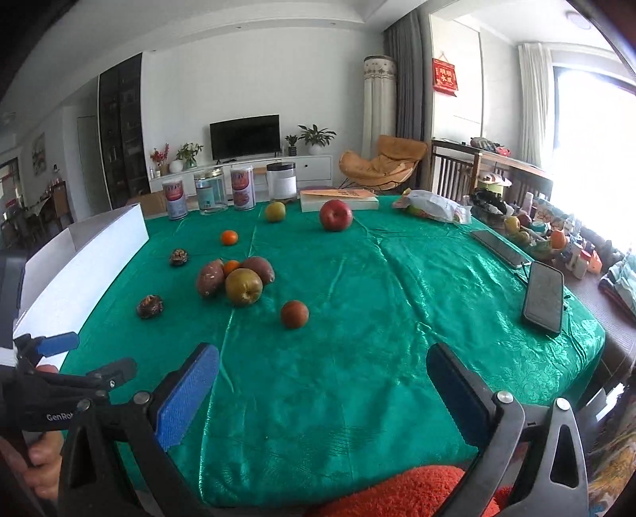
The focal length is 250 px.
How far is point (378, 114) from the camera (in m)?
2.352
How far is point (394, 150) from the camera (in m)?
2.245
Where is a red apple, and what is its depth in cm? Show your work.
Position in the image: (336, 216)
Opposite edges: (319, 215), (352, 215)
Size in pixels = 352 − 319 = 33 px
Actual size ≈ 6.7 cm
Depth = focal length × actual size ÷ size in pixels = 250 × 6.7 ÷ 33 = 50.8 cm
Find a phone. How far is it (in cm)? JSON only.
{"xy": [487, 238], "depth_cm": 48.5}
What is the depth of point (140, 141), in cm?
217.2
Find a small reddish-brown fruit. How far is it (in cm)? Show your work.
Position in the image: (294, 313)
Opposite edges: (280, 314), (309, 314)
Size in pixels = 309 − 280 = 29 px
Actual size ≈ 3.2 cm
Depth = focal length × actual size ÷ size in pixels = 250 × 3.2 ÷ 29 = 27.6 cm
